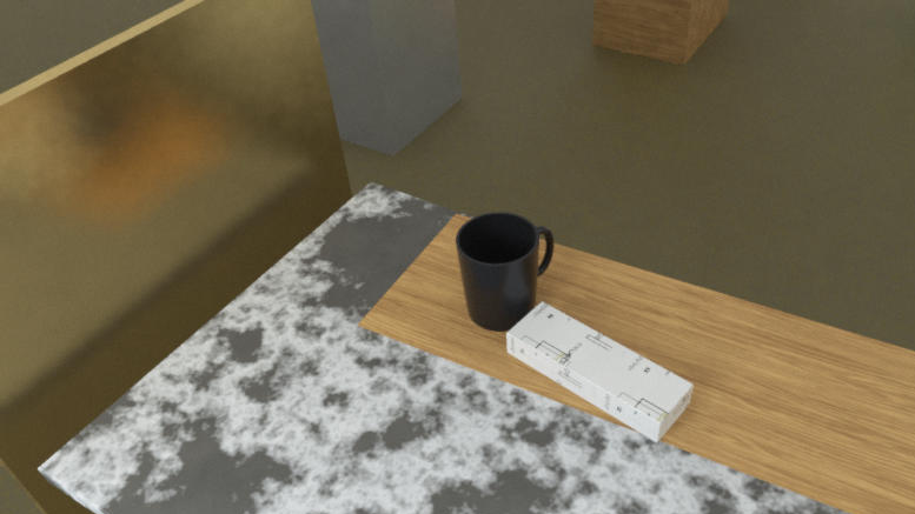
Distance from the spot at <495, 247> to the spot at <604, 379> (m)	0.221
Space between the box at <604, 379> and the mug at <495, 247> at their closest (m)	0.010
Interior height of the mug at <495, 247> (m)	0.107
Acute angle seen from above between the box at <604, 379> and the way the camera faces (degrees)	43
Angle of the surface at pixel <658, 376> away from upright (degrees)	90
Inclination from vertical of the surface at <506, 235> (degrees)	2
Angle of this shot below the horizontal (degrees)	41
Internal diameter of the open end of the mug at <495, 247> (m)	0.088
